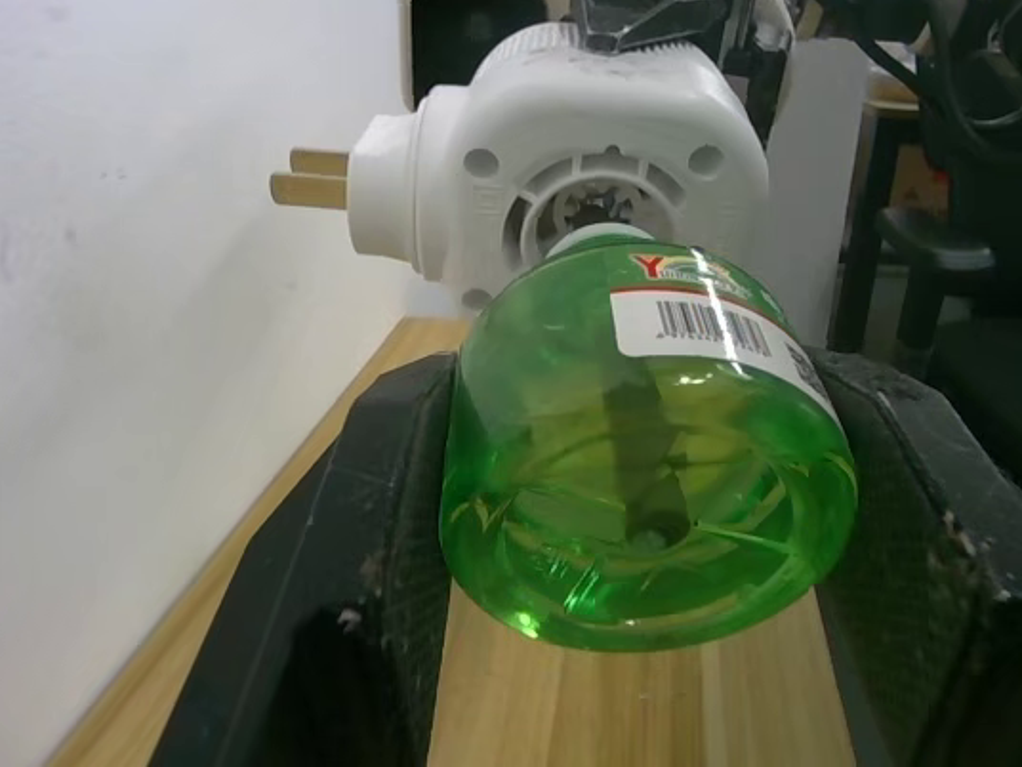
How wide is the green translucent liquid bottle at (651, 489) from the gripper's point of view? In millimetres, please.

41 mm

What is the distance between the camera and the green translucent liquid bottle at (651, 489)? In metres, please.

0.075 m

